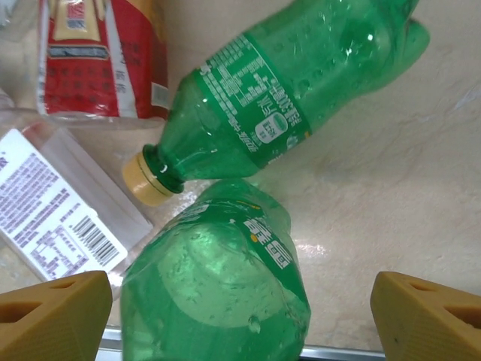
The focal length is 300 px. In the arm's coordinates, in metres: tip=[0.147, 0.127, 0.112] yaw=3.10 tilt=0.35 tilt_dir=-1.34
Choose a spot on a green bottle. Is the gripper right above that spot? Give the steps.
Green bottle: at (218, 293)
Going straight down, the gripper lands at: (240, 285)
Gap right in the image ~ -0.005 m
Gap up in the image ~ 0.005 m (measured parallel to the ground, though from here the point appears below the landing spot)
Image right, in the arm's axes = (cos(yaw), sin(yaw)) = (cos(3.10), sin(3.10)) = (-0.999, 0.042)
Image up, in the arm's axes = (-sin(yaw), cos(yaw)) = (-0.042, -0.999)
Move = gap right * image right + gap up * image up = -0.005 * (-0.999, 0.042) + 0.005 * (-0.042, -0.999) = (0.005, -0.005) m
New position = tip + move = (0.147, 0.127) + (0.005, -0.005) = (0.152, 0.122) m
Distance to move = sqrt(0.005**2 + (-0.005)**2) = 0.007 m
Lined up (within 0.02 m)? 0.007 < 0.02, so yes
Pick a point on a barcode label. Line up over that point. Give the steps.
Barcode label: at (52, 210)
Going straight down, the gripper lands at: (240, 285)
Gap right in the image ~ -0.112 m
Gap up in the image ~ 0.007 m
Image right, in the arm's axes = (cos(yaw), sin(yaw)) = (cos(3.10), sin(3.10)) = (-0.999, 0.042)
Image up, in the arm's axes = (-sin(yaw), cos(yaw)) = (-0.042, -0.999)
Move = gap right * image right + gap up * image up = -0.112 * (-0.999, 0.042) + 0.007 * (-0.042, -0.999) = (0.112, -0.012) m
New position = tip + move = (0.147, 0.127) + (0.112, -0.012) = (0.259, 0.115) m
Distance to move = sqrt(0.112**2 + (-0.012)**2) = 0.113 m
Lined up before moving (within 0.02 m)? 0.113 >= 0.02, so no
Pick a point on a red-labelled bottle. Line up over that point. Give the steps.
Red-labelled bottle: at (98, 56)
Going straight down, the gripper lands at: (240, 285)
Gap right in the image ~ -0.070 m
Gap up in the image ~ 0.083 m
Image right, in the arm's axes = (cos(yaw), sin(yaw)) = (cos(3.10), sin(3.10)) = (-0.999, 0.042)
Image up, in the arm's axes = (-sin(yaw), cos(yaw)) = (-0.042, -0.999)
Move = gap right * image right + gap up * image up = -0.070 * (-0.999, 0.042) + 0.083 * (-0.042, -0.999) = (0.066, -0.086) m
New position = tip + move = (0.147, 0.127) + (0.066, -0.086) = (0.213, 0.041) m
Distance to move = sqrt(0.066**2 + (-0.086)**2) = 0.108 m
Lined up before moving (within 0.02 m)? 0.108 >= 0.02, so no
